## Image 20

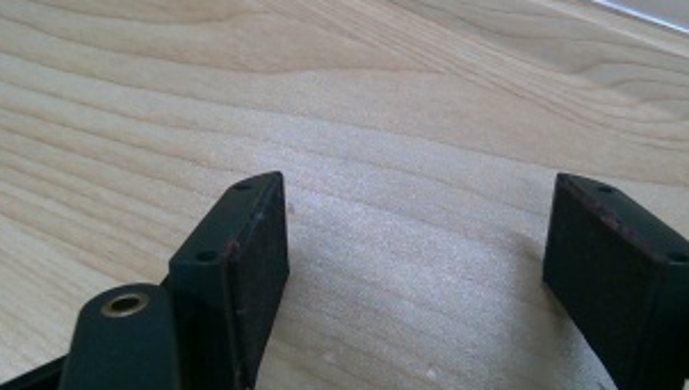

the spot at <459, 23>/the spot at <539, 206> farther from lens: The spot at <459, 23>
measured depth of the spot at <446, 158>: 128mm
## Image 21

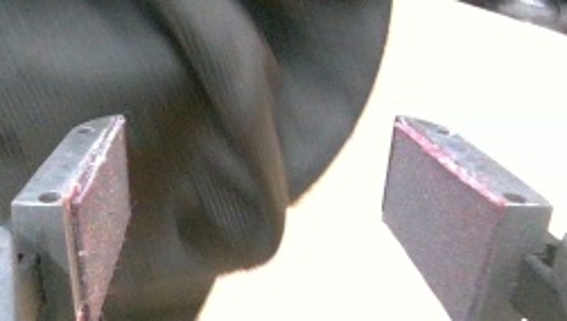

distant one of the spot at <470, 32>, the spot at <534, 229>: The spot at <470, 32>
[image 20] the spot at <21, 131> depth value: 140mm
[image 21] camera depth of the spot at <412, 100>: 390mm
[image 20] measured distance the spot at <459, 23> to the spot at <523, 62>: 23mm
